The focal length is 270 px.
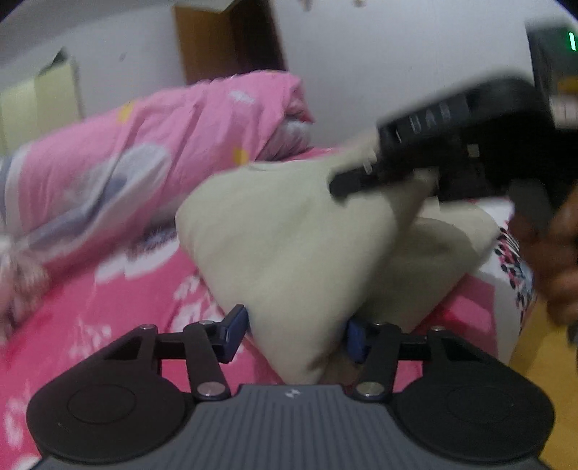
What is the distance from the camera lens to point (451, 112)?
0.078 meters

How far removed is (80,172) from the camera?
35.8 centimetres

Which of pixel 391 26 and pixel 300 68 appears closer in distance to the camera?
pixel 391 26

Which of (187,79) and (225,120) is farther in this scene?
(187,79)

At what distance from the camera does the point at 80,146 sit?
14.29 inches

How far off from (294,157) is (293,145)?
1.69 inches

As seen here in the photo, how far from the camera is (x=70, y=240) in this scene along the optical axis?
366 millimetres

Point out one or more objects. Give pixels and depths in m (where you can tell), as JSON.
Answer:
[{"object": "pink bed sheet", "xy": [108, 307], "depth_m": 0.276}, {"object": "rolled pink quilt", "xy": [145, 152], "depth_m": 0.428}, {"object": "cream garment", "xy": [289, 235]}]

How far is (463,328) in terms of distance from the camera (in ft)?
0.527

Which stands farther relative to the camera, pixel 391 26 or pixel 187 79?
pixel 187 79

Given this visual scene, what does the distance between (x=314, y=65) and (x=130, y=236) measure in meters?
1.742

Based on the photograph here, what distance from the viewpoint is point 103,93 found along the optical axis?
1660 mm

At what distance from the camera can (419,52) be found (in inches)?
38.83

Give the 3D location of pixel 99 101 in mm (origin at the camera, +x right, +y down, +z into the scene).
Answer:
(-1685, -1306, 1670)

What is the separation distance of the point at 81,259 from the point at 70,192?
0.425 feet

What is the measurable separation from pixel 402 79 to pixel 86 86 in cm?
249.1

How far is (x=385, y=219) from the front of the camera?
130 millimetres

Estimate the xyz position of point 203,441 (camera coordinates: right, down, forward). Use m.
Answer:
(-0.018, 0.039, 0.042)
